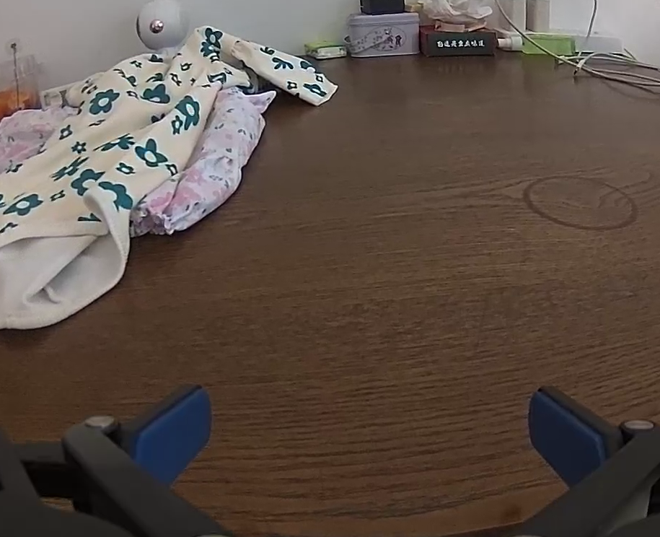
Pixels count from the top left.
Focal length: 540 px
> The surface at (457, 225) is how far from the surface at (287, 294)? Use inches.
The vector from the surface at (287, 294) to the surface at (457, 225) has a length of 4.6 inches.
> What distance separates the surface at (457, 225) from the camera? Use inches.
The depth of the surface at (457, 225) is 12.7 inches.
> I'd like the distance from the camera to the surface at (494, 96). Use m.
Looking through the camera, the surface at (494, 96) is about 0.557 metres away.
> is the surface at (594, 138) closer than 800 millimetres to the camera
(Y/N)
Y
